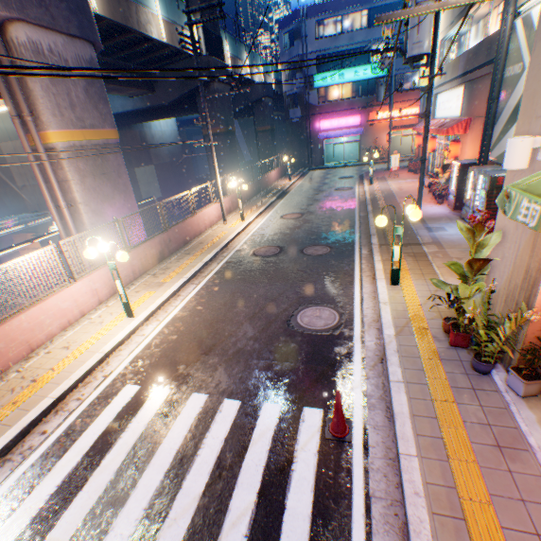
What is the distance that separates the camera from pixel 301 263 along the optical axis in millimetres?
11205

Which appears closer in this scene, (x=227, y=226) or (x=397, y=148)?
(x=227, y=226)

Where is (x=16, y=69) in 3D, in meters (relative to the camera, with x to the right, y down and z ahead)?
(-2.62, -2.06, 3.12)

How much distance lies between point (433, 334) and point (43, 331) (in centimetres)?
927

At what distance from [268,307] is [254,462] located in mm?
4480

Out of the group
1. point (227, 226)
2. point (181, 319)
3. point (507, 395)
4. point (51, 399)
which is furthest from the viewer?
point (227, 226)

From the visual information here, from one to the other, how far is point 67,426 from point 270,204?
17.6 meters

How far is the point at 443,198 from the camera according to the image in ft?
52.1

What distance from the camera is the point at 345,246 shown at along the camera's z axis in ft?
40.4

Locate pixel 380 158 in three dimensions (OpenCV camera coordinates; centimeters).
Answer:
(1291, -1311, 3644)

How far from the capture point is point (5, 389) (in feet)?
20.2

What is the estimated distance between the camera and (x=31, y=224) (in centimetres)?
1945

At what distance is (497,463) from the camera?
3879mm

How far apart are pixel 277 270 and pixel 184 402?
6046 millimetres

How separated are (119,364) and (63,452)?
2.17 m

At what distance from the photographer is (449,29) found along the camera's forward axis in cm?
1845

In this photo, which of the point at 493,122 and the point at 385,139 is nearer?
the point at 493,122

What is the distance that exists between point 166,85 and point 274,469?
78.2 ft

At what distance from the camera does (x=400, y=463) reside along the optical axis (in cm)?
399

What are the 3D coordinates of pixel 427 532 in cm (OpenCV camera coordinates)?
(173, 289, 328)

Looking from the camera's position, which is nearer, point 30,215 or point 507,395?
point 507,395

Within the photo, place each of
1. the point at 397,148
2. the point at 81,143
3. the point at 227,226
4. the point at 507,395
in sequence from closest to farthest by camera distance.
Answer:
1. the point at 507,395
2. the point at 81,143
3. the point at 227,226
4. the point at 397,148

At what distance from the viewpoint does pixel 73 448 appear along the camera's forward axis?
4.92 m
